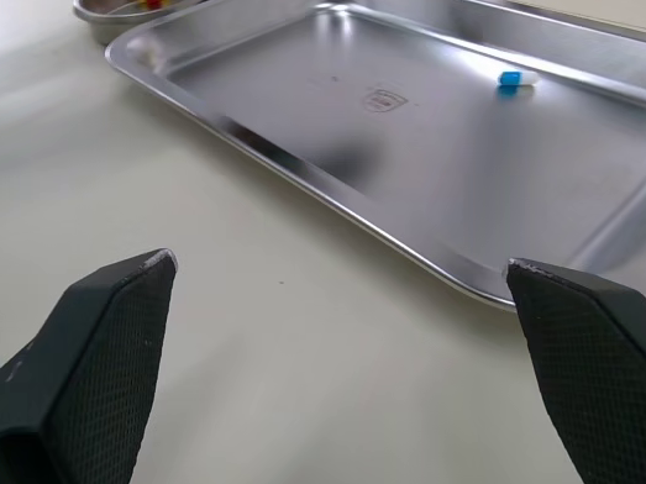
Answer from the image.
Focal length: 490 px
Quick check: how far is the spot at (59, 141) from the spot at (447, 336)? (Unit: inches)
8.9
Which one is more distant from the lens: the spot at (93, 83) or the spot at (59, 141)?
spot at (93, 83)
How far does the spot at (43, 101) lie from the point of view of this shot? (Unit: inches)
11.5
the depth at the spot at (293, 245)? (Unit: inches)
7.4
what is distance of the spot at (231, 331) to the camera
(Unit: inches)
6.3
